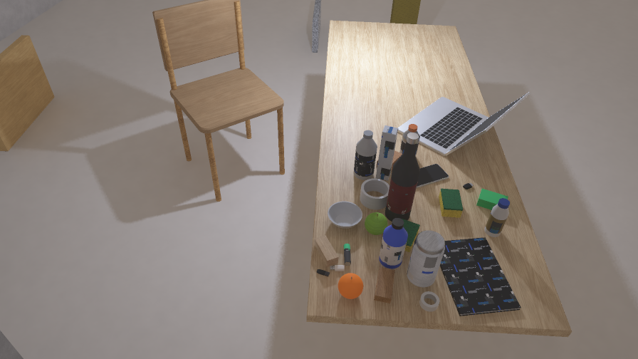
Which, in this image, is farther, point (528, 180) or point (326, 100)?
point (528, 180)

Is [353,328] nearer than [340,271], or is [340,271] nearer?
[340,271]

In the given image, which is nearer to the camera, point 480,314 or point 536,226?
point 480,314

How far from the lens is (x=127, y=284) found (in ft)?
6.648

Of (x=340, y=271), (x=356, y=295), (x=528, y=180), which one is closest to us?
(x=356, y=295)

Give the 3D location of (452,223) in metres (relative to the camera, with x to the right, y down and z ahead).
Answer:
(0.405, 0.133, 1.428)

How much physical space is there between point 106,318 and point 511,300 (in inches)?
60.74

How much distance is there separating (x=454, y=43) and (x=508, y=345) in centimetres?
140.2

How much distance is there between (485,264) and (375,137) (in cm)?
63.4

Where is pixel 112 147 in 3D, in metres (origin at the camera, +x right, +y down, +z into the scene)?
(-1.186, -0.182, 2.709)

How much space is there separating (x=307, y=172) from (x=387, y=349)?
3.561 feet

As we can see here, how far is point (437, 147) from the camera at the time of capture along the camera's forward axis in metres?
1.683

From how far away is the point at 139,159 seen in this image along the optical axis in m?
2.636

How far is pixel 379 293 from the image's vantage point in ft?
3.972

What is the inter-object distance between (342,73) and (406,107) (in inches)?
14.18

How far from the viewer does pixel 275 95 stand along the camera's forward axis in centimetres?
231.3

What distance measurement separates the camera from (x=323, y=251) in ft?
4.263

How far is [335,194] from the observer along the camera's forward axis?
150.9 cm

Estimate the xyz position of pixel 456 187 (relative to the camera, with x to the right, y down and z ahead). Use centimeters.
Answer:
(45.0, 2.7, 154.5)

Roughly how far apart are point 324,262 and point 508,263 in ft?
1.696

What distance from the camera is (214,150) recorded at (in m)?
2.713

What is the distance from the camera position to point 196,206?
238.2cm

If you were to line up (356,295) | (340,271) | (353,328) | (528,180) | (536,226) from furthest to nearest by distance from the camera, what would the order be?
(528,180), (536,226), (353,328), (340,271), (356,295)
